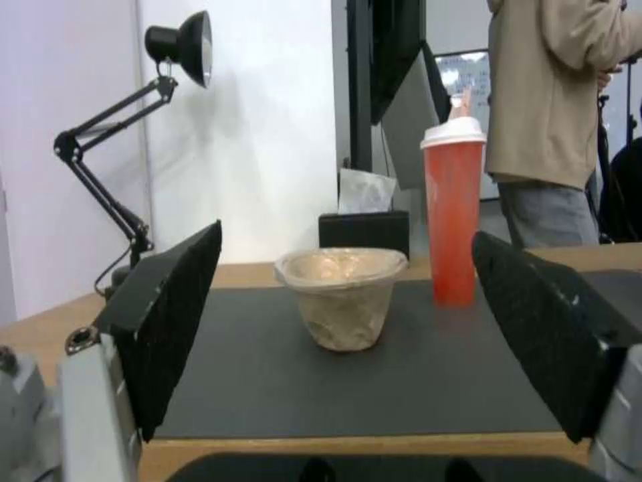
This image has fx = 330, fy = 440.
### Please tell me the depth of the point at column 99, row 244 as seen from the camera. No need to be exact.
0.91 m.

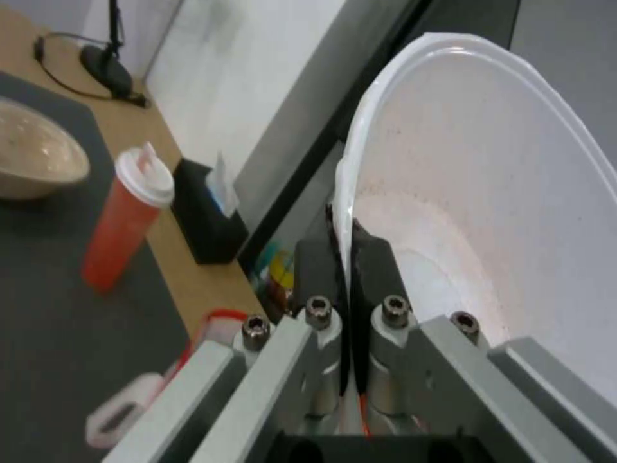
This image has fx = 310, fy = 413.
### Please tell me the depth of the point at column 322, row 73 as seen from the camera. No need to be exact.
0.91 m.

